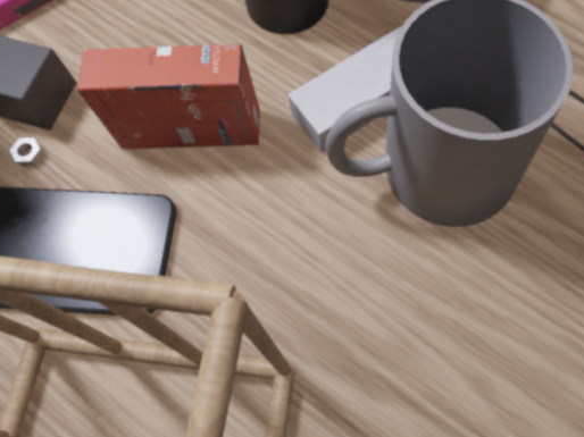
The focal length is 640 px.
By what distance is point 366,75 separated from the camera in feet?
1.302

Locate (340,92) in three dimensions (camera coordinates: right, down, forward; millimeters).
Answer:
(30, -79, 394)

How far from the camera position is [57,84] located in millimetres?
426

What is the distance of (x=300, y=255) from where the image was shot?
1.263ft

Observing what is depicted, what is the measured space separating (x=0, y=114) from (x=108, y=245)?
126 mm

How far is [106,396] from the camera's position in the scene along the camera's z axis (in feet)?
1.205

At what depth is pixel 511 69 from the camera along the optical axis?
0.346 meters

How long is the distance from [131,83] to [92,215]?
91mm

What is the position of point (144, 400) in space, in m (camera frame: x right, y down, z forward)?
(-0.081, 0.100, 0.364)

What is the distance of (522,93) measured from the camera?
35.1 cm

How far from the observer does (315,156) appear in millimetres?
408

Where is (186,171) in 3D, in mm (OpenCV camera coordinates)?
(-67, -30, 413)

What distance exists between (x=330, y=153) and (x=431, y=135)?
63mm

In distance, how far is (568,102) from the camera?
1.325 ft

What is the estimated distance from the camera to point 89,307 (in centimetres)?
37.9
